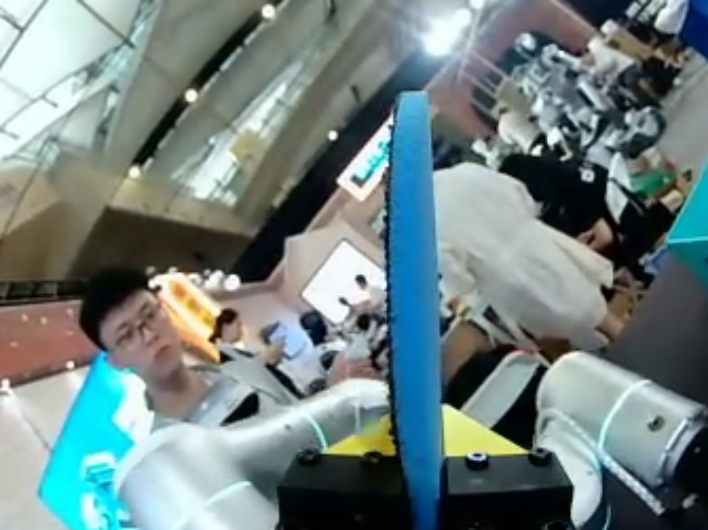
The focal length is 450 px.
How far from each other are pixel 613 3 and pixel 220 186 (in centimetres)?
655.7

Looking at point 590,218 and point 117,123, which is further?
point 117,123

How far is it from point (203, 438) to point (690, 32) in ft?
11.237

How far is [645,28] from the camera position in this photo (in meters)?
4.198

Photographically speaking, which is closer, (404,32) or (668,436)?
(668,436)

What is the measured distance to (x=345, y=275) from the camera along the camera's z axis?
6.783 metres

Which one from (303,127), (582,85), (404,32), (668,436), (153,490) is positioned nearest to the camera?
(668,436)

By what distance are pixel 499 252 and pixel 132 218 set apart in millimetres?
5581

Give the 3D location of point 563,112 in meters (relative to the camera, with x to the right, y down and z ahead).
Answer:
(2.243, -1.669, 4.264)

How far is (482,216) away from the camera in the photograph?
5.083ft

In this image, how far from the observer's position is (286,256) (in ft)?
23.645

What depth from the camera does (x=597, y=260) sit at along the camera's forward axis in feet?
5.131

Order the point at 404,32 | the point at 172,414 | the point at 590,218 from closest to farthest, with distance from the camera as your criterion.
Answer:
1. the point at 172,414
2. the point at 590,218
3. the point at 404,32

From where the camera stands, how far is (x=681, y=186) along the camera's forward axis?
2.112m

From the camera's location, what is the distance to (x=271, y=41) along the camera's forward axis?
19.246 feet

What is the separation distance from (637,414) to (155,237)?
22.263 ft

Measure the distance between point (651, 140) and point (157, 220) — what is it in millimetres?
6382

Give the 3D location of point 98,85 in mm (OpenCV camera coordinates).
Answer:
(-3182, -2067, 4430)

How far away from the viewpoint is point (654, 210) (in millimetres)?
1606

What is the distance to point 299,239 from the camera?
714.4cm

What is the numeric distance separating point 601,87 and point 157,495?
4.651 m

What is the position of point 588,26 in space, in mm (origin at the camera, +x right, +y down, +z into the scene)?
(3112, -3308, 4850)

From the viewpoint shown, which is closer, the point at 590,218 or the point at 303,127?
the point at 590,218
